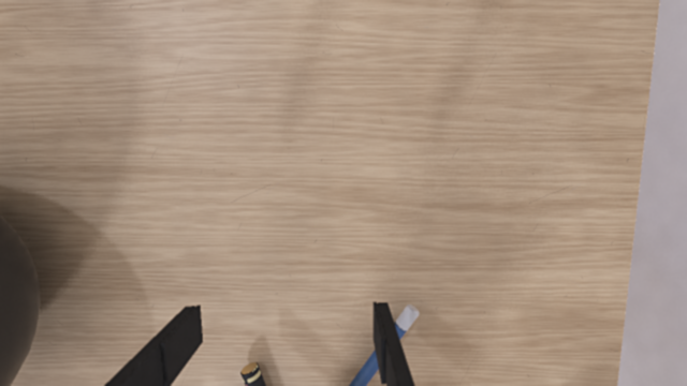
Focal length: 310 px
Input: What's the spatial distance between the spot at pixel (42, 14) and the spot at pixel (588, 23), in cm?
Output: 29.2 centimetres
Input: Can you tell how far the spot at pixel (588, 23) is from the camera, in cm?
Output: 16.1 centimetres
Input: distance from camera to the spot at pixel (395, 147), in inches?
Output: 6.7 inches
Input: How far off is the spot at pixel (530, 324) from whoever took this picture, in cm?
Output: 18.0 centimetres
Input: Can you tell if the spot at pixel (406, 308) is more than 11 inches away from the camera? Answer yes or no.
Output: No
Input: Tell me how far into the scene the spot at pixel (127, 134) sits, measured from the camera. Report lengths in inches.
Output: 6.8 inches
